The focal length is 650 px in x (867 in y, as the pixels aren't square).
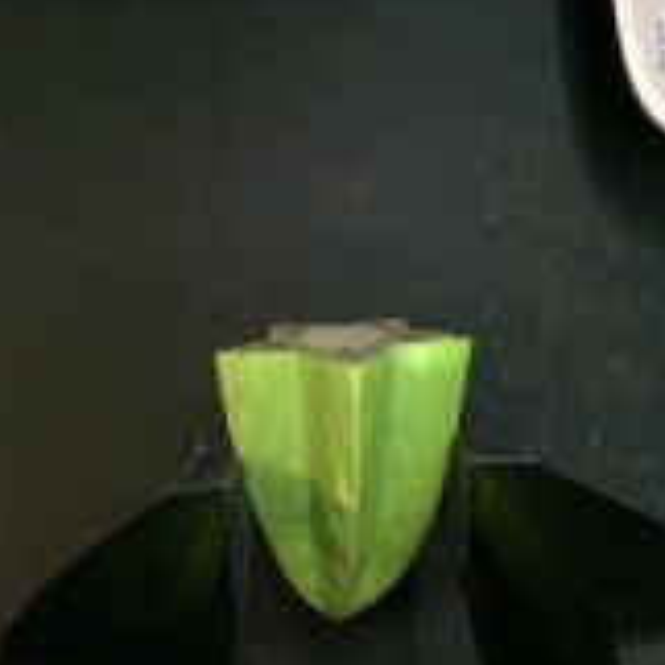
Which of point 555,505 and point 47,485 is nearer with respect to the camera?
point 555,505

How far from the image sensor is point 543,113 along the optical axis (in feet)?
0.634

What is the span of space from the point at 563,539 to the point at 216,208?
0.424ft

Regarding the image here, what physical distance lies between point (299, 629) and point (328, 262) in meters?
0.078

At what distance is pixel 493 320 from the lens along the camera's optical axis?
0.612ft

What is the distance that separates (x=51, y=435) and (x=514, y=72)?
0.156m

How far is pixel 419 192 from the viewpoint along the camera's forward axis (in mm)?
191

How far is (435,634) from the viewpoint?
17.6cm

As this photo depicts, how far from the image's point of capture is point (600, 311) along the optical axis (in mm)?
187

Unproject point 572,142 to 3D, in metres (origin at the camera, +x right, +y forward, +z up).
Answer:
(0.070, 0.192, 0.041)

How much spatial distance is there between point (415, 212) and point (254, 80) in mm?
56

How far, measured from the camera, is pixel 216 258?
0.189 m

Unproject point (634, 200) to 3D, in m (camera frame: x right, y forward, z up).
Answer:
(0.087, 0.190, 0.028)

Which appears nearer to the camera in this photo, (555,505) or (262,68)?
(555,505)

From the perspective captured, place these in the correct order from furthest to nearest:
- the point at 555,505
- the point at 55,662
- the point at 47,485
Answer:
the point at 47,485 → the point at 555,505 → the point at 55,662

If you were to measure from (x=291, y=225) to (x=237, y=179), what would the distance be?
0.062 feet

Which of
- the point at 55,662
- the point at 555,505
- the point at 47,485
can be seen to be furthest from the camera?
the point at 47,485

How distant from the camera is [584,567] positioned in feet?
0.273

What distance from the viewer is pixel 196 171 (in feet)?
0.628

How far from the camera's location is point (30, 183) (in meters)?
0.191

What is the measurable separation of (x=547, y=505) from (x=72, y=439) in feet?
0.445

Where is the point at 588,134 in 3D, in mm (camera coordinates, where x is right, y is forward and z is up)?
(74, 193, 43)
